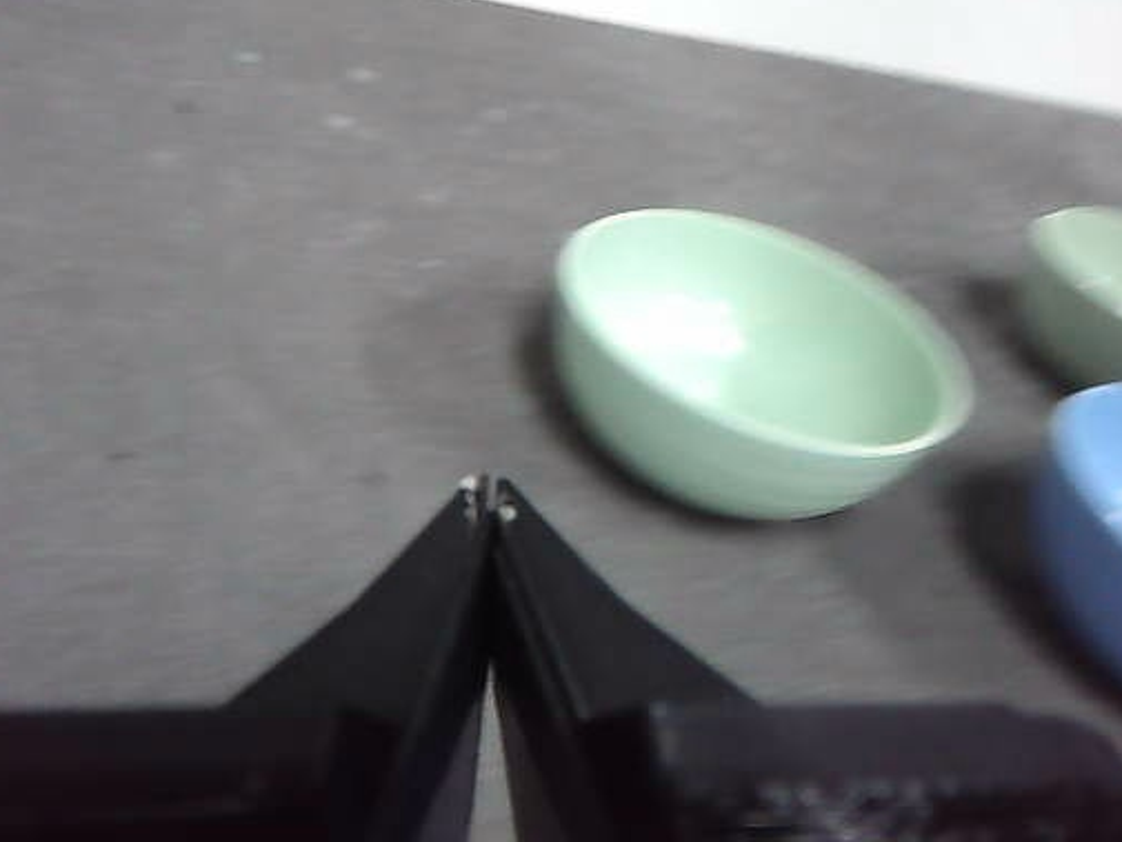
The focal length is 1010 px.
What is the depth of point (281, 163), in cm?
47.1
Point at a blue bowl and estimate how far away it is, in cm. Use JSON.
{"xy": [1109, 518], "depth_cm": 29.7}
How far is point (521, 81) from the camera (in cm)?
64.4
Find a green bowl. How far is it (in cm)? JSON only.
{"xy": [740, 363], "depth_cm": 39.9}
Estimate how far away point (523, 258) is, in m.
0.46
